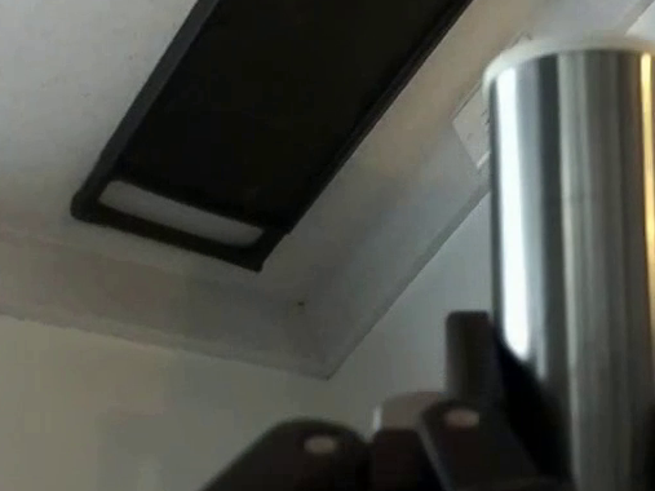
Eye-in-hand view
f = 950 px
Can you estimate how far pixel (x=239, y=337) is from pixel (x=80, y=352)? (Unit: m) ~0.198 m
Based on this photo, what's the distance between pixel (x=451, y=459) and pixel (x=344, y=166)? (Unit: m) ~0.918 m
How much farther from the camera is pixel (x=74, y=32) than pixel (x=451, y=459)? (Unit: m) ~0.730 m
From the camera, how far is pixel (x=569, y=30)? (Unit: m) ~0.928 m
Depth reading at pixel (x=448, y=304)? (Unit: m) ~0.994 m
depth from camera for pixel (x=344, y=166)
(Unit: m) ~1.027 m
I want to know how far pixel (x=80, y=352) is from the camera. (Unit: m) ~0.933 m
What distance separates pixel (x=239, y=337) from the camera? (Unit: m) ~1.075 m
